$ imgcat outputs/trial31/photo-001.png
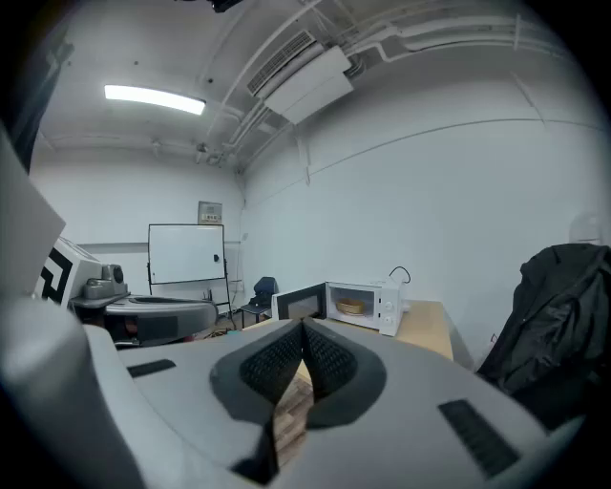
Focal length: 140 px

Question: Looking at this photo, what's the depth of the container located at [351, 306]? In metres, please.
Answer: 0.78

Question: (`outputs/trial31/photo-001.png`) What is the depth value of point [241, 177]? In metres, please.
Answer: 2.66

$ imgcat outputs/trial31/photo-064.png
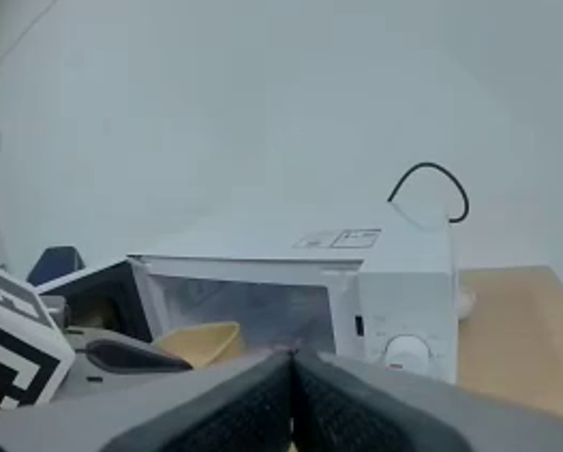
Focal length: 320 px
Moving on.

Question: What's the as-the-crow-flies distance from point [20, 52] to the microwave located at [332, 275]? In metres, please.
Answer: 2.10

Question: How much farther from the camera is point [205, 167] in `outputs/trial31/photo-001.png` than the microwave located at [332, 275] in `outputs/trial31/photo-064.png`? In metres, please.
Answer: 1.82

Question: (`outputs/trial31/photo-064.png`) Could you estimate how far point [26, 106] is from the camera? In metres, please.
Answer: 1.43

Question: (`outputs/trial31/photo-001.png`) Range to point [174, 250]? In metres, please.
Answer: 1.59

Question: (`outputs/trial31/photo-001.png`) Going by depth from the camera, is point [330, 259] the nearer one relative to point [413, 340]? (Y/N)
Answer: N.

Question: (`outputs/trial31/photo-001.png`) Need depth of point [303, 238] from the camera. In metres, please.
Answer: 1.66

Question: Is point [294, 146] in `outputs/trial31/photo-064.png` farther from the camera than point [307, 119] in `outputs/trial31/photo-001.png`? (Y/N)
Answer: N.

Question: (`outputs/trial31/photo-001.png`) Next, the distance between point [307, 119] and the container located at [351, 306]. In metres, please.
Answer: 2.26

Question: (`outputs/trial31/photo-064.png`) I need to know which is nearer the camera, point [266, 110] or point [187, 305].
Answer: point [187, 305]

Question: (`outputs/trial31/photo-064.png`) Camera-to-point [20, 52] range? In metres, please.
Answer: 1.39

